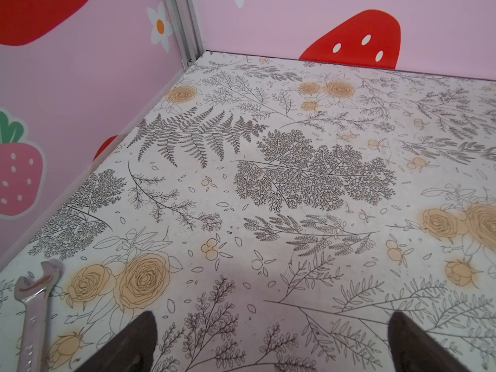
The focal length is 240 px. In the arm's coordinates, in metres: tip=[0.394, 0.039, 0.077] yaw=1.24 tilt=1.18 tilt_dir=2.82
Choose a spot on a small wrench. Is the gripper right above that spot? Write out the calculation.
Small wrench: pixel (31, 292)
Spot straight below the gripper: (277, 353)
Gap right in the picture ≈ -0.173 m
Gap up in the picture ≈ 0.037 m
Picture right, in the arm's axes = (cos(yaw), sin(yaw)) = (cos(1.24), sin(1.24)) = (0.325, 0.946)
Picture up, in the arm's axes = (-sin(yaw), cos(yaw)) = (-0.946, 0.325)
Move = gap right × picture right + gap up × picture up = -0.173 × (0.325, 0.946) + 0.037 × (-0.946, 0.325) = (-0.091, -0.152) m
Target = tip + move = (0.394, 0.039) + (-0.091, -0.152) = (0.303, -0.113) m
Length of the move = √((-0.091)² + (-0.152)²) = 0.177 m
Lined up (within 0.02 m)? 0.177 ≥ 0.02, so no
